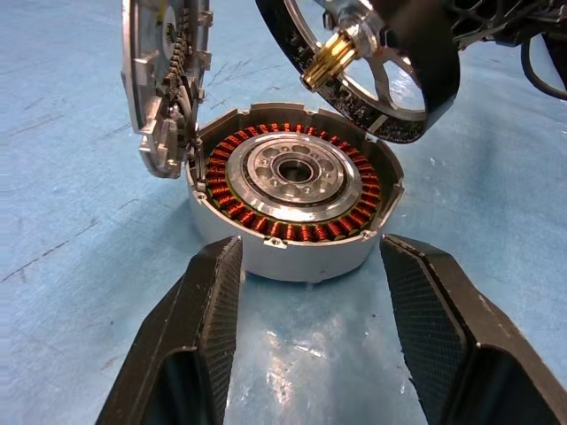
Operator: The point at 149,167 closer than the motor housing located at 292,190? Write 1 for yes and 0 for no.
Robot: 1
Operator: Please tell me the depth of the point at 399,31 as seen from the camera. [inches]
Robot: 3.7 in.
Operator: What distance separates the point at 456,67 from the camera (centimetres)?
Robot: 10.5 cm.
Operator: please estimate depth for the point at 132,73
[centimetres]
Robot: 7.9 cm.
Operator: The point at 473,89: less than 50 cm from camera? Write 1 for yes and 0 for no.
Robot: 1
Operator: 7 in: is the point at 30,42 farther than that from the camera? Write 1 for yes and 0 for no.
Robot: 1
